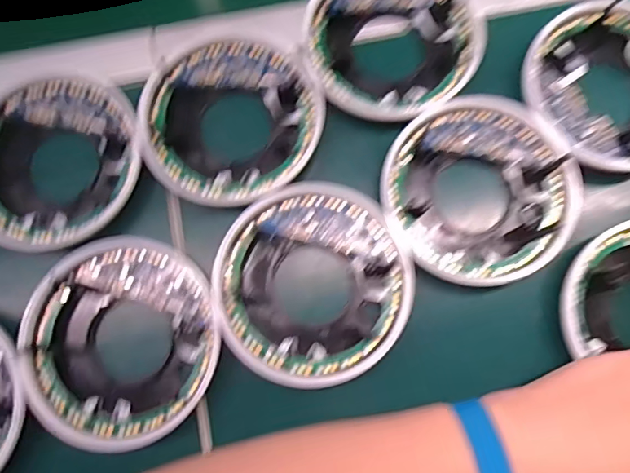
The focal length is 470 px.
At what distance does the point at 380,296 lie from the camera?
0.327m

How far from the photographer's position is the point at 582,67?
0.356 m

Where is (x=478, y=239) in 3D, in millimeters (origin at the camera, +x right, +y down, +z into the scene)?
(120, 2, 346)

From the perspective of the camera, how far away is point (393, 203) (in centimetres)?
33.4

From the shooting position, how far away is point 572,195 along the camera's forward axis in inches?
13.14

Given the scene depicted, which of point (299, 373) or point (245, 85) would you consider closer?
point (299, 373)

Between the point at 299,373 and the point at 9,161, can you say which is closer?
the point at 299,373

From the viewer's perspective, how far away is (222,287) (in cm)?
32.1

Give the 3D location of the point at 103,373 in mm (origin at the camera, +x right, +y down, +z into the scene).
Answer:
(-148, 95, 324)

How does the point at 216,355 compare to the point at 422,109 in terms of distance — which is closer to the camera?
the point at 216,355

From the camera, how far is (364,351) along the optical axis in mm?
318

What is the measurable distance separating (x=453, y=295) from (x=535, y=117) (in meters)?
0.143

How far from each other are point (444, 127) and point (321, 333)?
17.7 cm

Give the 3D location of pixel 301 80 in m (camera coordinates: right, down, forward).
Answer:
(-0.011, -0.118, 0.354)

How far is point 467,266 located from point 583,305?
80mm

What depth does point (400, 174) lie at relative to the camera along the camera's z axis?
340 millimetres

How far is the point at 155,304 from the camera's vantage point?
317mm

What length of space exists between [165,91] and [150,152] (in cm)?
5.0

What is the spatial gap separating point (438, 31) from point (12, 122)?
337 mm

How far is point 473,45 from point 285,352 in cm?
26.8

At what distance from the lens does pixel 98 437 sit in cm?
30.5
